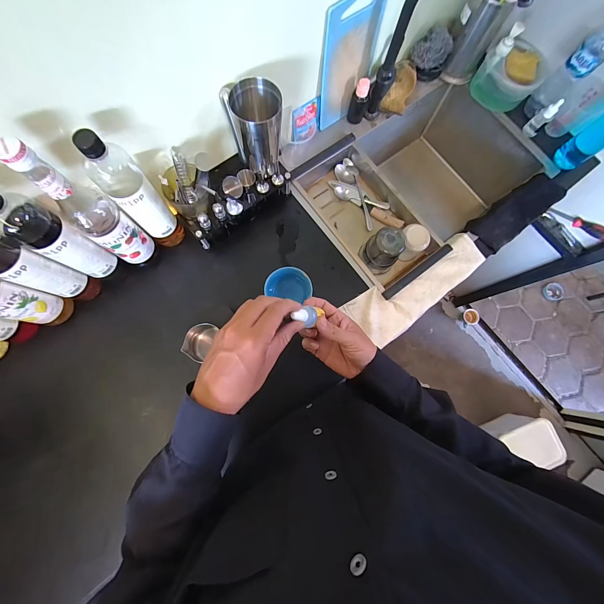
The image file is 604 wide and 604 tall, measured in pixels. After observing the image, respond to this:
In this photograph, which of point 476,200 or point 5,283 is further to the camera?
point 476,200

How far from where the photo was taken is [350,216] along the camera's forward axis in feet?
2.302

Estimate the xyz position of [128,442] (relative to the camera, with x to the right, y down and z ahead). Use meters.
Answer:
(-0.345, 0.279, 0.554)

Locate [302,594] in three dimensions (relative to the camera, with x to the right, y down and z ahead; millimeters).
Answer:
(0, 185, 176)

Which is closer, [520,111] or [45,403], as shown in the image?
[45,403]

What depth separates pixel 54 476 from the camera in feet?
1.779

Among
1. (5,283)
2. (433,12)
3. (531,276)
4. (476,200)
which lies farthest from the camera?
(531,276)

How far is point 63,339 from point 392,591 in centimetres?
69.9

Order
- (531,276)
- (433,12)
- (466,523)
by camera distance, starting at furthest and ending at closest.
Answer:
(531,276) > (433,12) > (466,523)

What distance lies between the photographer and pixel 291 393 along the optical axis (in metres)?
0.580

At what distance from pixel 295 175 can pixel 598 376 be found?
2328 mm

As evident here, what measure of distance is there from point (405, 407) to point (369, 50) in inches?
28.07

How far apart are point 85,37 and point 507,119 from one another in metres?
2.268

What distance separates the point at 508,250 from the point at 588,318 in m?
1.262

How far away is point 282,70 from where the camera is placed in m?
0.556

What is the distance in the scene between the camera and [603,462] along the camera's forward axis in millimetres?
1473

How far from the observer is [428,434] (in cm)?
38.0

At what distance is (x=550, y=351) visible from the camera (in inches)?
69.82

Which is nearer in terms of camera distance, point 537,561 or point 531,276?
point 537,561

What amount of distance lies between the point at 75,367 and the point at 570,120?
1.294 m

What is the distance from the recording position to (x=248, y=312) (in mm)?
313

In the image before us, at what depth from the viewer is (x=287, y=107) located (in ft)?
1.963

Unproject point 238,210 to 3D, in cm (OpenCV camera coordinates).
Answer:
(-13.2, -19.1, 58.0)
